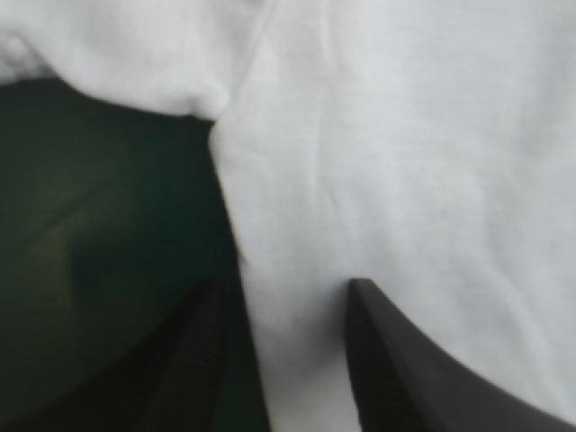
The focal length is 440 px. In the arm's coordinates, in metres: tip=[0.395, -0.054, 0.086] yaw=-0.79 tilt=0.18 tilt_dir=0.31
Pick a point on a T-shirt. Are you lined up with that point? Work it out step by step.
T-shirt: at (392, 137)
Going straight down, the gripper lands at: (290, 309)
Gap right in the picture ≈ 0.028 m
Gap up in the picture ≈ 0.045 m
Picture right, in the arm's axes = (cos(yaw), sin(yaw)) = (cos(-0.79), sin(-0.79)) = (0.704, -0.710)
Picture up, in the arm's axes = (-sin(yaw), cos(yaw)) = (0.710, 0.704)
Move = gap right × picture right + gap up × picture up = 0.028 × (0.704, -0.710) + 0.045 × (0.710, 0.704) = (0.052, 0.012) m
Goal = tip + move = (0.395, -0.054) + (0.052, 0.012) = (0.447, -0.042) m
Length of the move = √(0.052² + 0.012²) = 0.053 m
Lined up (within 0.02 m)? 0.053 ≥ 0.02, so no
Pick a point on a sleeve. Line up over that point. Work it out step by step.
Sleeve: at (160, 56)
Going straight down, the gripper lands at: (290, 309)
Gap right in the picture ≈ -0.029 m
Gap up in the picture ≈ 0.066 m
Picture right, in the arm's axes = (cos(yaw), sin(yaw)) = (cos(-0.79), sin(-0.79)) = (0.704, -0.710)
Picture up, in the arm's axes = (-sin(yaw), cos(yaw)) = (0.710, 0.704)
Move = gap right × picture right + gap up × picture up = -0.029 × (0.704, -0.710) + 0.066 × (0.710, 0.704) = (0.026, 0.067) m
Goal = tip + move = (0.395, -0.054) + (0.026, 0.067) = (0.421, 0.013) m
Length of the move = √(0.026² + 0.067²) = 0.072 m
Lined up before moving (within 0.02 m)? 0.072 ≥ 0.02, so no
